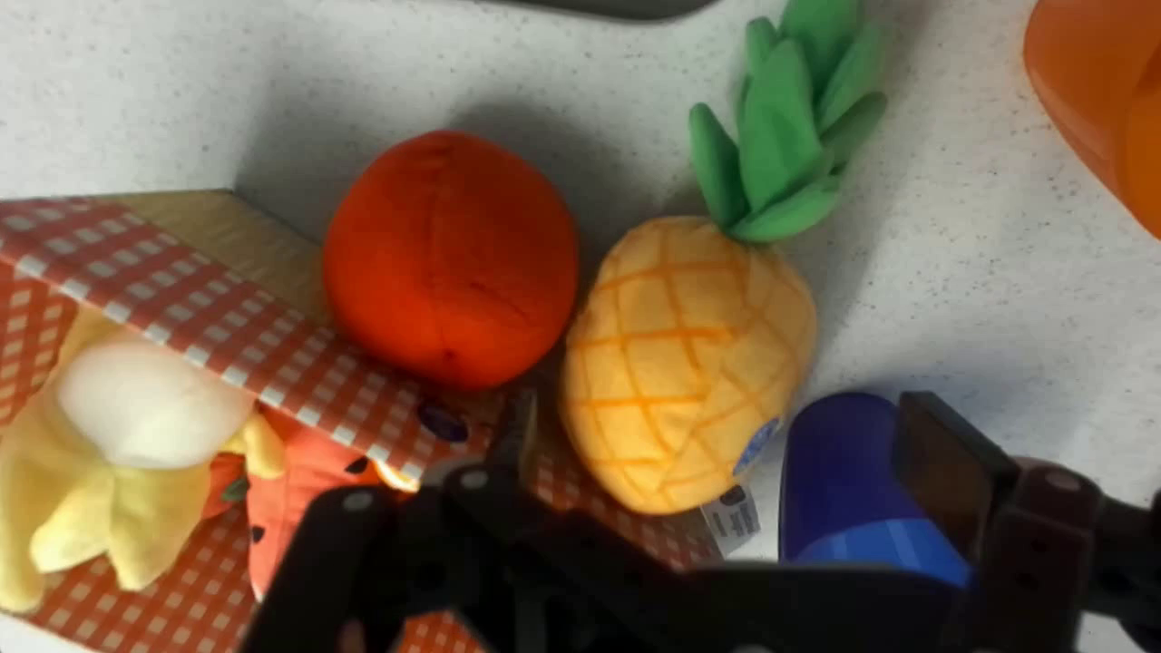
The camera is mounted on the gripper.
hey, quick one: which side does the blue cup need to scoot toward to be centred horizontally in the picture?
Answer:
Left.
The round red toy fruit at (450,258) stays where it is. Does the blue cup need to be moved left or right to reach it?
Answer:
Left.
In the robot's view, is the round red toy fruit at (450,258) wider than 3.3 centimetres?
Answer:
Yes.
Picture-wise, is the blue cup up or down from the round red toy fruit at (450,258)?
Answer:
Down.
